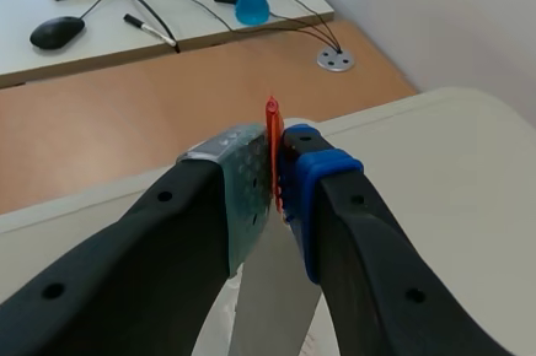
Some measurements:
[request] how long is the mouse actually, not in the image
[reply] About 0.093 m.
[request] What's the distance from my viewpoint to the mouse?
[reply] About 0.849 m.
